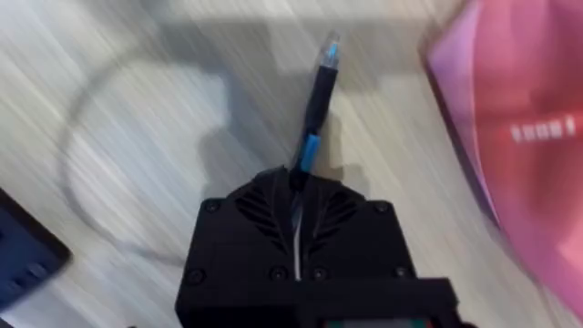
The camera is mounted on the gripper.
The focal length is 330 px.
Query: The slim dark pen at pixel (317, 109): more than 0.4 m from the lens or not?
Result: no
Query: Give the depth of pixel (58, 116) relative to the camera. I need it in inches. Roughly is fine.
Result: 7 in
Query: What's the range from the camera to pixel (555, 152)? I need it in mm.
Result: 155 mm
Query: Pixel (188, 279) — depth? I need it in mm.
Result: 111 mm
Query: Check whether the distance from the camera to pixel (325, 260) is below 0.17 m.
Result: yes
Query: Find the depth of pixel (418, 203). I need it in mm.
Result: 223 mm
